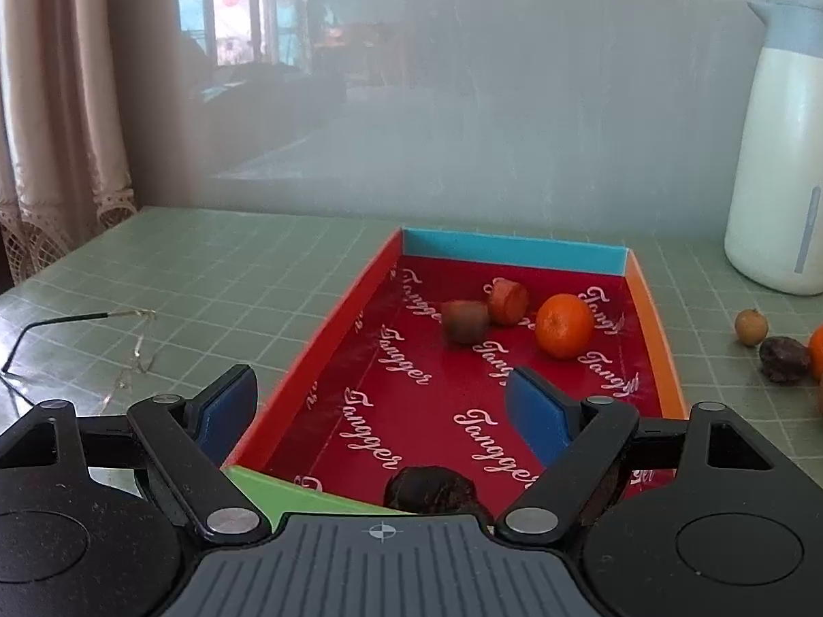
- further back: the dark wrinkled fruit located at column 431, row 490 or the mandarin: The mandarin.
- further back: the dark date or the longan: The longan.
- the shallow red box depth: 34 cm.
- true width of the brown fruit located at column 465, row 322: 3 cm.
